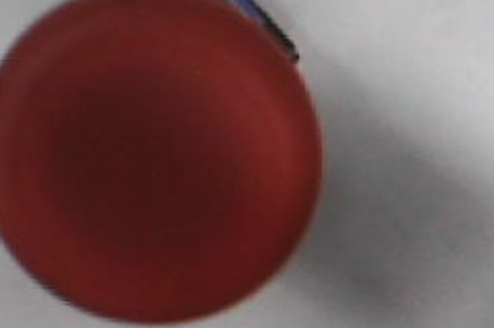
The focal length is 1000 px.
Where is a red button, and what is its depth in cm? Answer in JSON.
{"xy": [152, 148], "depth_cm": 11.0}
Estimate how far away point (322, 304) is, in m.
0.200
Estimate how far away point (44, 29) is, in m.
0.109
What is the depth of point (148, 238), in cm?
11.4
